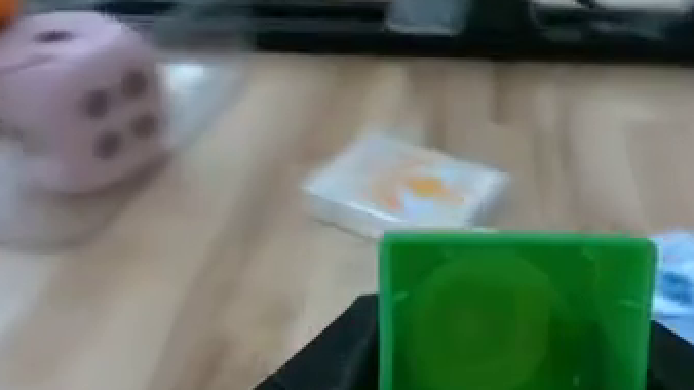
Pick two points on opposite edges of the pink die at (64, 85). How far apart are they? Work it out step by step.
Physical span ≈ 10.3 cm
Opposite edges: (53, 12), (82, 191)
Span in pixels = sqrt((82 - 53)^2 + (191 - 12)^2) = 181 px
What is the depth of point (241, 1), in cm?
48.1
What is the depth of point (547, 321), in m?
0.080
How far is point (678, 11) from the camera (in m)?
0.514
